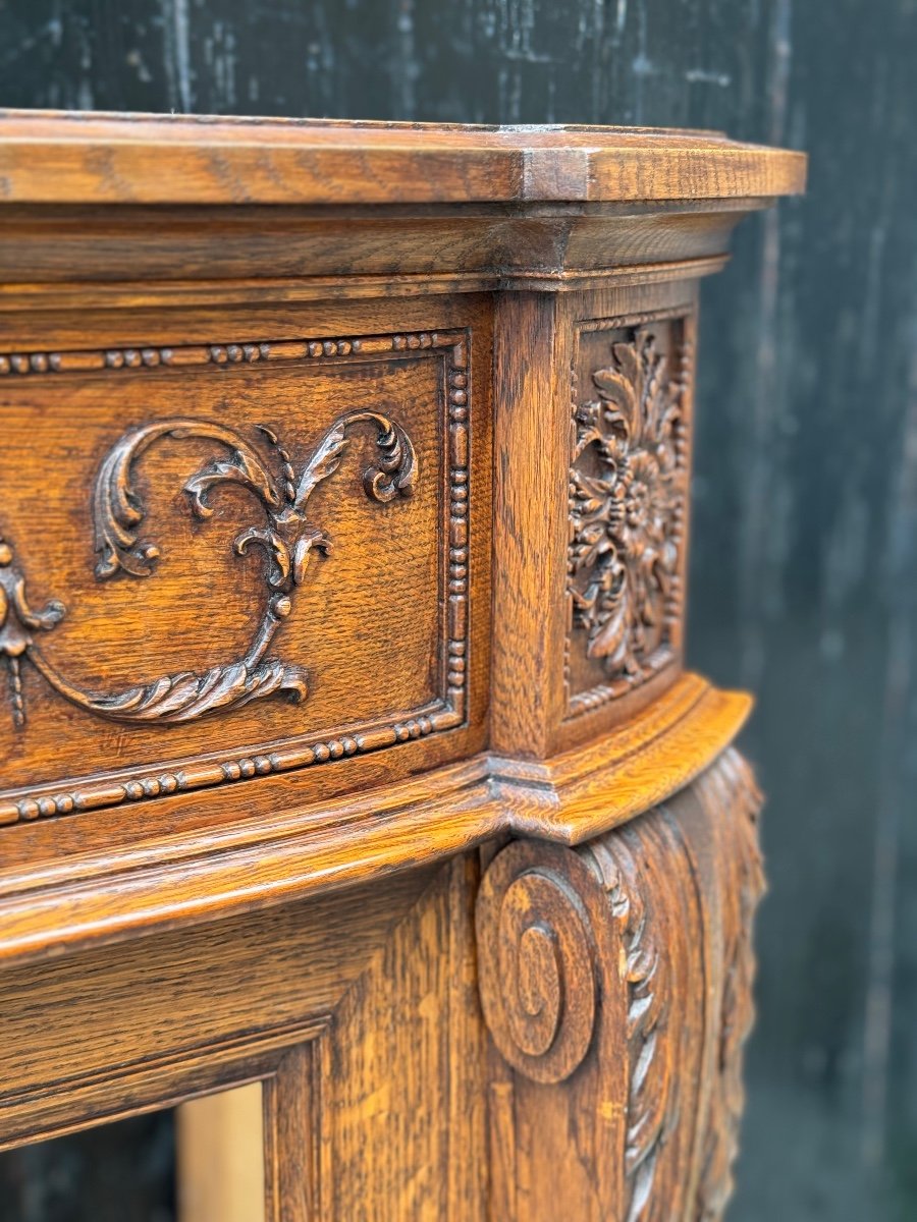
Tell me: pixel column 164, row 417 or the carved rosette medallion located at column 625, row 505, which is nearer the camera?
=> I'd say pixel column 164, row 417.
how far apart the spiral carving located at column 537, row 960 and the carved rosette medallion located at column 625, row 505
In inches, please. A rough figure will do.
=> Roughly 7 inches.
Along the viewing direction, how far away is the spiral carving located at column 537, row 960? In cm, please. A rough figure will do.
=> 87 centimetres or so.
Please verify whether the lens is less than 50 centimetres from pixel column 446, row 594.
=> no
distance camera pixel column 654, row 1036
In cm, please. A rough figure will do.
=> The depth is 88 centimetres.
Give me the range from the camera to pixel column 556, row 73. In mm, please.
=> Depth: 1016 millimetres.
